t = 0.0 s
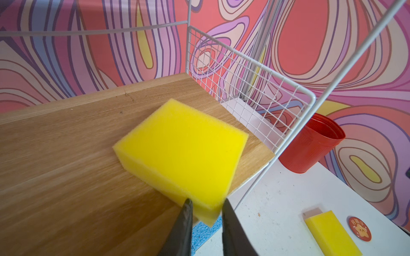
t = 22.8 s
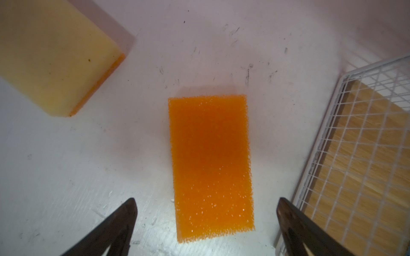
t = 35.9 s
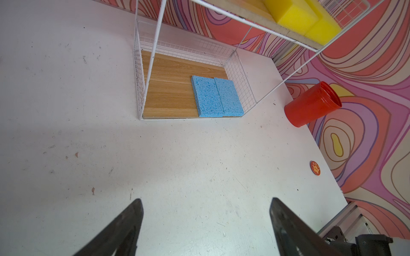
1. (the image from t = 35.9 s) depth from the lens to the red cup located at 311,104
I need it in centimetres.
52.9 cm
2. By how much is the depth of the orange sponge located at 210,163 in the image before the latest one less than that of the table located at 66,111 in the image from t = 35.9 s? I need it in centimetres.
13.5 cm
